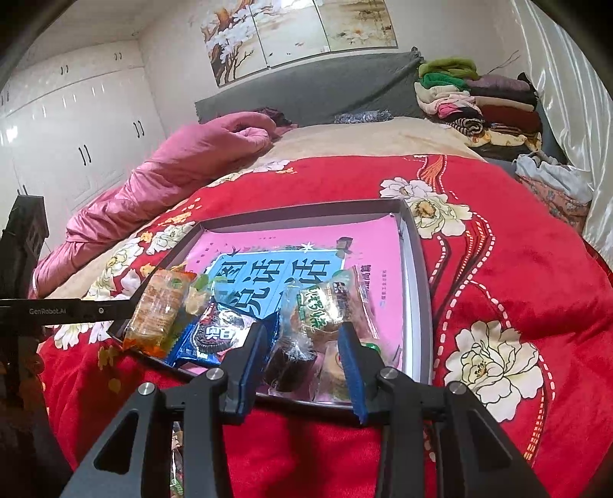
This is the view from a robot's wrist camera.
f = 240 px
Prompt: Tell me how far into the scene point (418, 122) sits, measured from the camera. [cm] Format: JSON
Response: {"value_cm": 106.0}

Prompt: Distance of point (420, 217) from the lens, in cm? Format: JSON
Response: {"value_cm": 25.6}

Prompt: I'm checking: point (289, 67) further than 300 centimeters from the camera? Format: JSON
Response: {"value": false}

